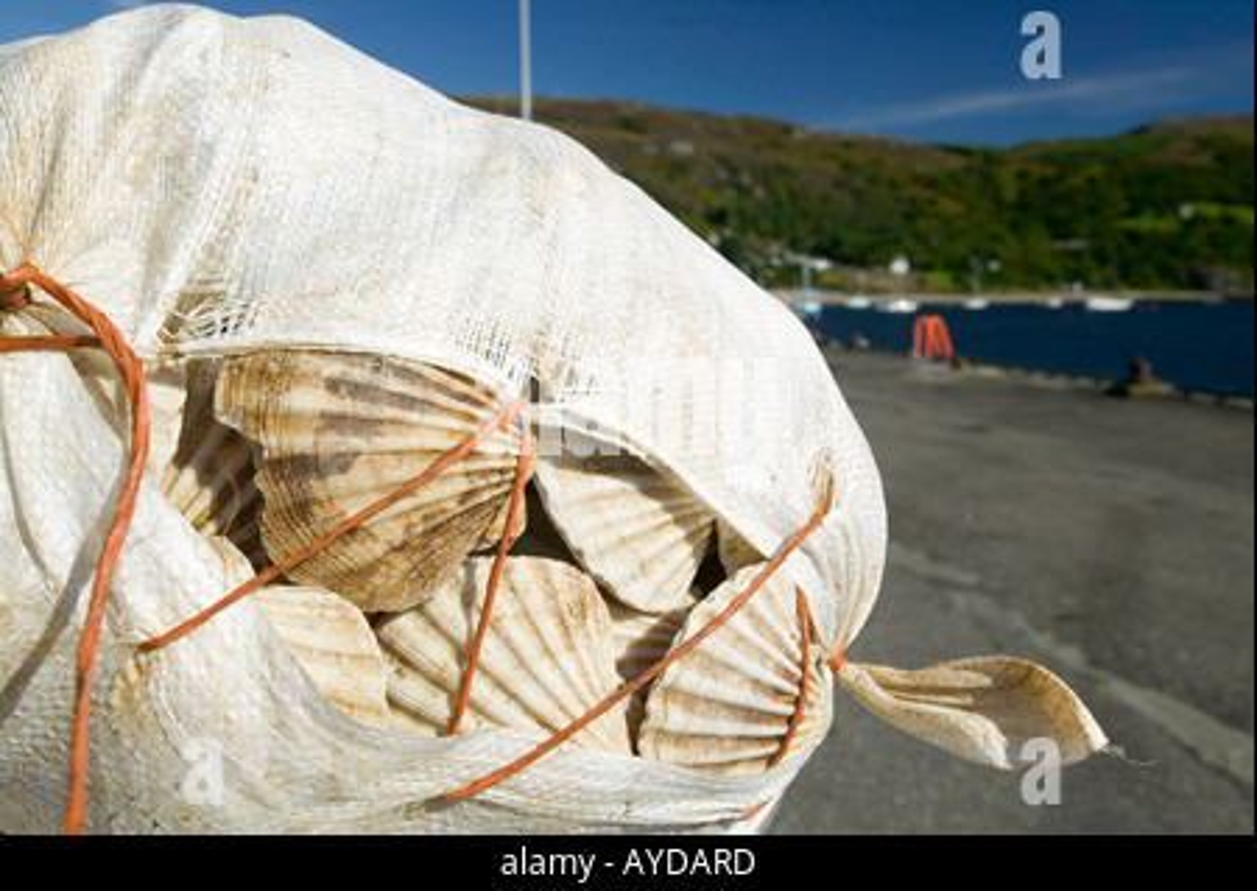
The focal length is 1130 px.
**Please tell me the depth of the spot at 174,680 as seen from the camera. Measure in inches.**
Roughly 15.0 in.

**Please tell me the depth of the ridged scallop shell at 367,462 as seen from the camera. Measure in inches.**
Roughly 16.3 in.

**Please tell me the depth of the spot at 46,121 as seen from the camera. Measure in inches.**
Roughly 16.6 in.

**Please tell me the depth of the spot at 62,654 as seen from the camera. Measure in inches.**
Roughly 14.8 in.

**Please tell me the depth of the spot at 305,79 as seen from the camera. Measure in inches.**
Roughly 17.3 in.

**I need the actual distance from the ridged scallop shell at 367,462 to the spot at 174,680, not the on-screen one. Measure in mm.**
They're about 98 mm apart.

